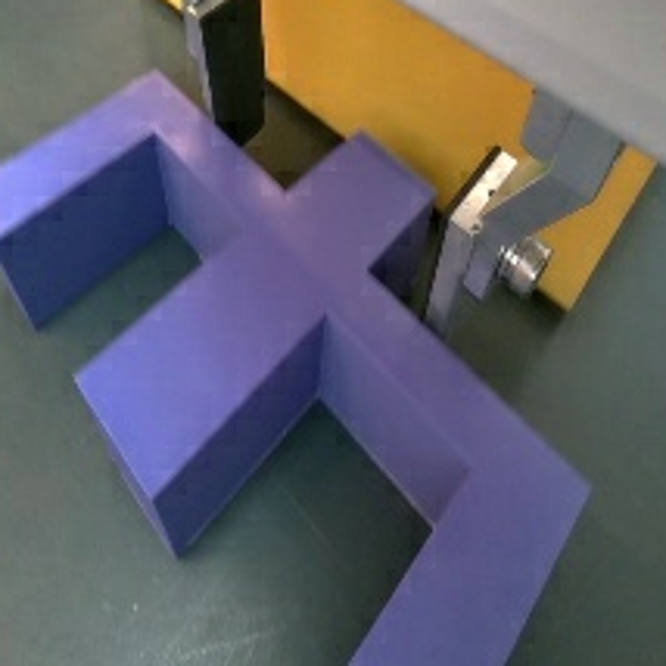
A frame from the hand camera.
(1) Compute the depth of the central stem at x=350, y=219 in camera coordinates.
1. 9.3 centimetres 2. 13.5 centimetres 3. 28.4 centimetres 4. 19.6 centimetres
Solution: 2. 13.5 centimetres
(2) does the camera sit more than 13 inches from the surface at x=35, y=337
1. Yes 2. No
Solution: 2. No
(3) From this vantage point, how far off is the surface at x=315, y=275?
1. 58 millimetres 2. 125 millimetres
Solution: 2. 125 millimetres
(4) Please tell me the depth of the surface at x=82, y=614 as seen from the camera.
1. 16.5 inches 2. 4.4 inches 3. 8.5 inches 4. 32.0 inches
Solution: 2. 4.4 inches
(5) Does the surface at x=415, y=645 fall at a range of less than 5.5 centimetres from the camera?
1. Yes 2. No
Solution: 2. No
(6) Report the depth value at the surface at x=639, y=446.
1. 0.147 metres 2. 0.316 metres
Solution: 1. 0.147 metres
